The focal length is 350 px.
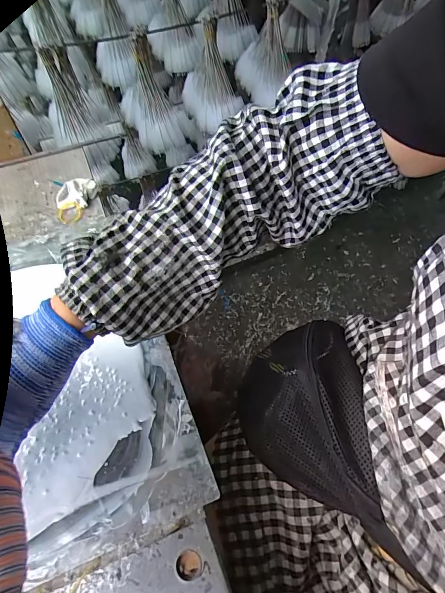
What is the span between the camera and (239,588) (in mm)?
355

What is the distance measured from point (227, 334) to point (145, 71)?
2.386ft

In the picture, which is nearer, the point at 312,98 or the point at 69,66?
the point at 312,98

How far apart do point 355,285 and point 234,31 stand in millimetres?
831

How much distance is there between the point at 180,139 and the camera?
750 millimetres

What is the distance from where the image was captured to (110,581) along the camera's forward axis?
27.3 centimetres

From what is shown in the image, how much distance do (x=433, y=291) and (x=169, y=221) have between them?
7.46 inches

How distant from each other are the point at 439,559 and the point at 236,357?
0.800 meters

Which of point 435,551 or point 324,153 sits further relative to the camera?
point 435,551

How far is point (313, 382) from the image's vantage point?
0.380 m

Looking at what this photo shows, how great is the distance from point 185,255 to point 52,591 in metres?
0.280

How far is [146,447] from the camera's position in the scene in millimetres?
322

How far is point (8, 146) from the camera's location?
48.3 cm

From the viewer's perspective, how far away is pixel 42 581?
0.271 m

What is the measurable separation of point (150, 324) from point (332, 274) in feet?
3.440

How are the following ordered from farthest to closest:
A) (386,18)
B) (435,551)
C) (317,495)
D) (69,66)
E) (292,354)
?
(386,18), (69,66), (292,354), (317,495), (435,551)

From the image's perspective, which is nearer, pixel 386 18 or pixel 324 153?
pixel 324 153

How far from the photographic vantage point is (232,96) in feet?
2.399

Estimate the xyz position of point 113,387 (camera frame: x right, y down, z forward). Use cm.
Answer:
(-10.7, 9.0, 34.4)

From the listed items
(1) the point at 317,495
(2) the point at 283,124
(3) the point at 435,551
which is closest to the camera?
(2) the point at 283,124

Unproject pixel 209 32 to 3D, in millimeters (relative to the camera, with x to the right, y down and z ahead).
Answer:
(-23, -479, 633)

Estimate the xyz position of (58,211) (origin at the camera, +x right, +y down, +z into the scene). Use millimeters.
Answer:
(-214, -111, 457)

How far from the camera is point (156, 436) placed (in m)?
0.330
